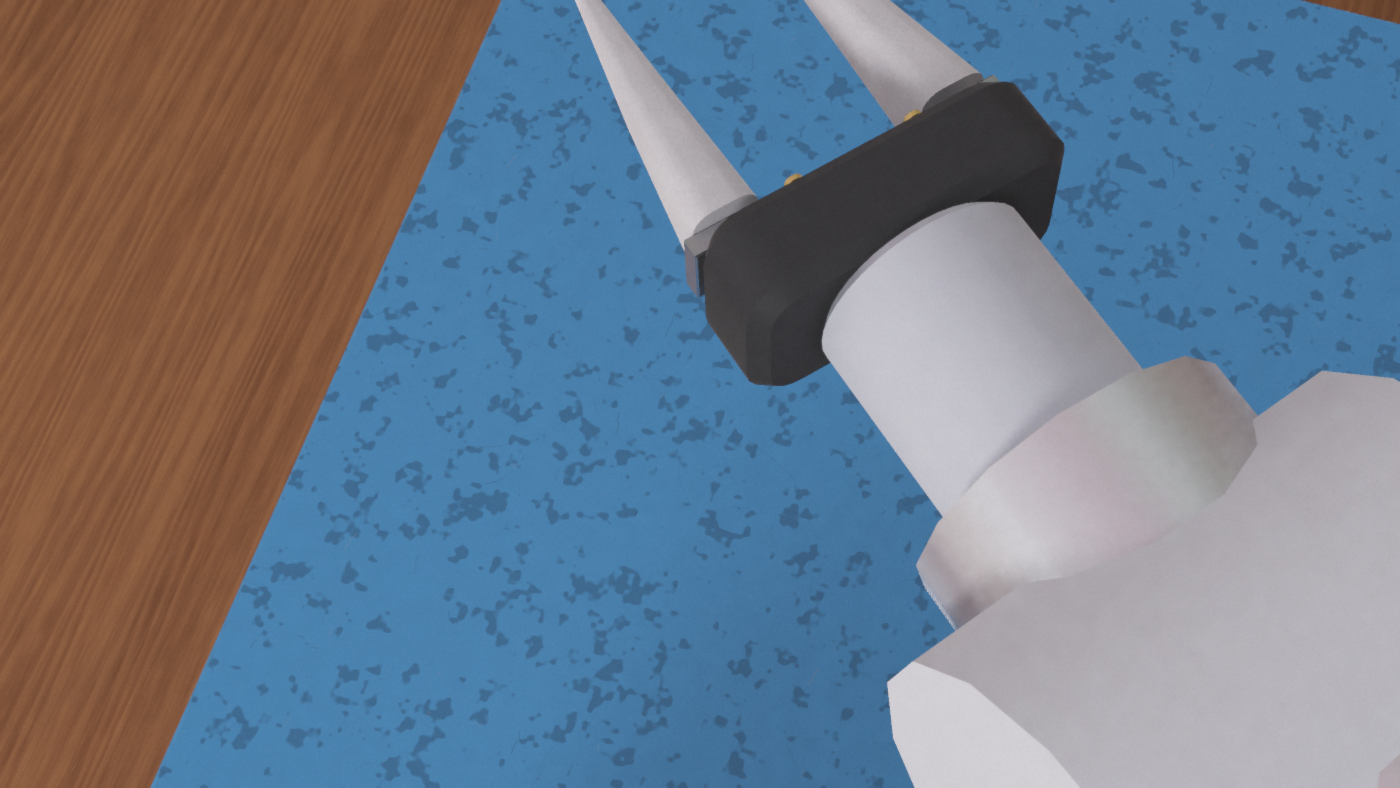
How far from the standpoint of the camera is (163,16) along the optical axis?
187.2cm

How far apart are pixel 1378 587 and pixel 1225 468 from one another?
0.04 meters

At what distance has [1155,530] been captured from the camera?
18.81 inches

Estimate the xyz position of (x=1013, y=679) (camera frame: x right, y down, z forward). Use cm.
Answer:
(6.2, 5.7, 45.7)

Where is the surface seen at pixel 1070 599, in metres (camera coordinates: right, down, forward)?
(0.076, 0.042, 0.472)

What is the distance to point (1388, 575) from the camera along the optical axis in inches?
18.10

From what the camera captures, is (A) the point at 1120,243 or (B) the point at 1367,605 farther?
(A) the point at 1120,243

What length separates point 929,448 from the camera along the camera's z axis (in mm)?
521

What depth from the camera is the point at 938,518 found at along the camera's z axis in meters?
0.87

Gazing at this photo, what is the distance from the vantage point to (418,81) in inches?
72.53

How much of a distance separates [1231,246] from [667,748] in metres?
0.31

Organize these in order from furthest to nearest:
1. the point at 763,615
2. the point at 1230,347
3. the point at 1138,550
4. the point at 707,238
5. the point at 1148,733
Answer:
the point at 1230,347
the point at 763,615
the point at 707,238
the point at 1138,550
the point at 1148,733

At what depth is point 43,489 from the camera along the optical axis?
1.67 meters

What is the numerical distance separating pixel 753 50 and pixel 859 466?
7.93 inches

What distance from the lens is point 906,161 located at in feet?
1.77

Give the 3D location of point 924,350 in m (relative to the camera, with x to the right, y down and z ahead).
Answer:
(0.051, -0.010, 0.520)

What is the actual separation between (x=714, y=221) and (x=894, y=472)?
0.34 m

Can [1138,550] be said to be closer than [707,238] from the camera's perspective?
Yes

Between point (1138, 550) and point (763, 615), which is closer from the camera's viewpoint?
point (1138, 550)

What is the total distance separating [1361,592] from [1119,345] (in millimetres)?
92

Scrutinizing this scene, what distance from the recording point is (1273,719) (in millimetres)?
445

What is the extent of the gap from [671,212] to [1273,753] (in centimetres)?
20.6

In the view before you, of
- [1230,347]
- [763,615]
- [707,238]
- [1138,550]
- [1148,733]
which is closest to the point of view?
[1148,733]
